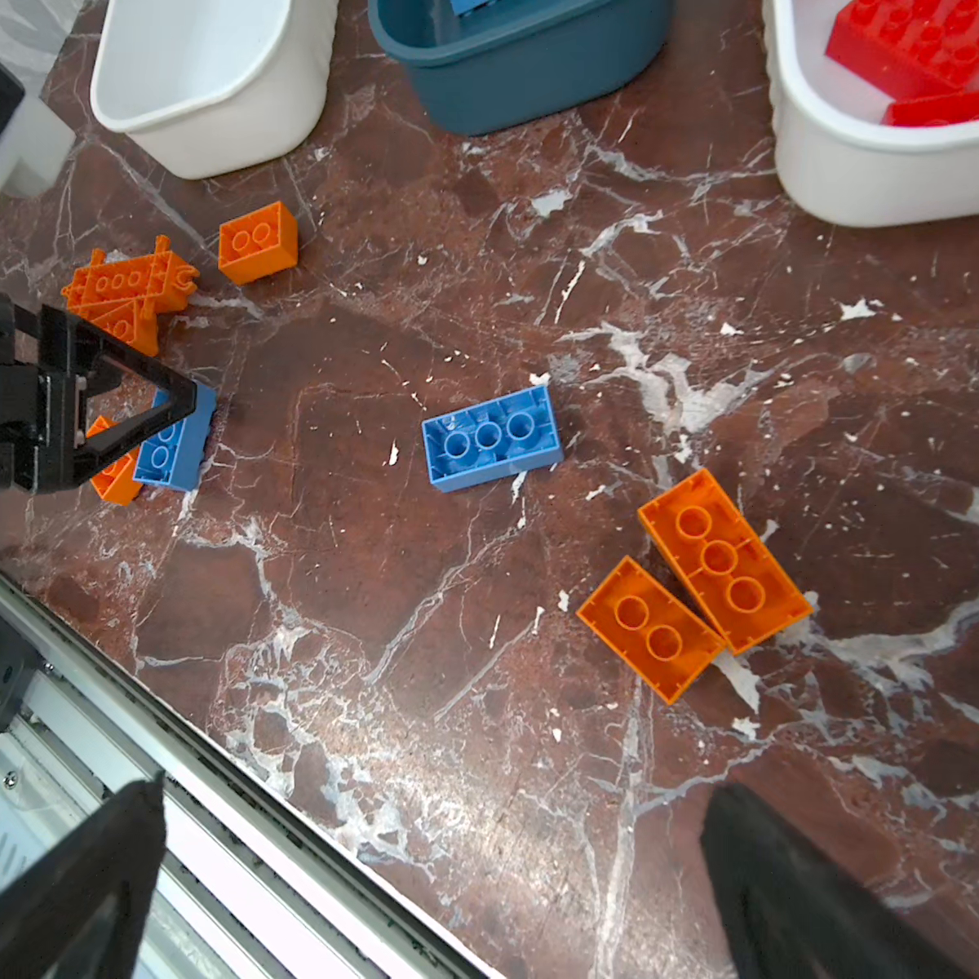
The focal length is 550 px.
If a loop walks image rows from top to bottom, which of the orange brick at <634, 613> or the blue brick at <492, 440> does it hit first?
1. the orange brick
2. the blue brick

2.

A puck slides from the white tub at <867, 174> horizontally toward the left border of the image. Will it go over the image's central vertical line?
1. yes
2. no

1.

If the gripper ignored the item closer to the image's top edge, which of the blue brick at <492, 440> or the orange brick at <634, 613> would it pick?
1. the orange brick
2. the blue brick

1.

